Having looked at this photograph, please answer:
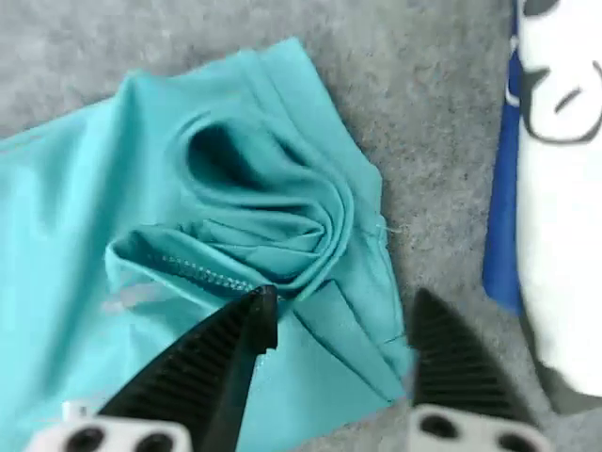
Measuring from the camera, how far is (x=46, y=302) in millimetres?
147

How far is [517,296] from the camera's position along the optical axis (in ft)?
0.531

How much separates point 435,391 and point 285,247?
7.5 centimetres

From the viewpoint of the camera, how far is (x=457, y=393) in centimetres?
8.4

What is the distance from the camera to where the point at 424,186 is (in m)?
0.176

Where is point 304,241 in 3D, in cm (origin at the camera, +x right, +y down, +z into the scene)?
(0.5, 0.7, 14.9)

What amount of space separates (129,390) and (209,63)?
116 millimetres

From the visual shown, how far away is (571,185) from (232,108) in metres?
0.114

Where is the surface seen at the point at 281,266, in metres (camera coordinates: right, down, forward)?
(-0.003, 0.015, 0.149)

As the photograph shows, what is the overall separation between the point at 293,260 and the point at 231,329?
45mm

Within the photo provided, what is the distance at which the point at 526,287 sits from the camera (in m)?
0.148

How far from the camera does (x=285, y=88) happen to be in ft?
0.479

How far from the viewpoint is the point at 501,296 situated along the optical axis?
170mm

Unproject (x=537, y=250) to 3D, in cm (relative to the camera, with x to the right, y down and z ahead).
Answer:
(8.2, 0.9, 14.4)

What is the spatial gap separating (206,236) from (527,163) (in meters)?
0.110

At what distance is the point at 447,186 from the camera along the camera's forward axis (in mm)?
178

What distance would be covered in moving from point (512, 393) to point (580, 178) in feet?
0.292

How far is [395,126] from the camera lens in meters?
0.170

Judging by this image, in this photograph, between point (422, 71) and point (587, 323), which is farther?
point (422, 71)
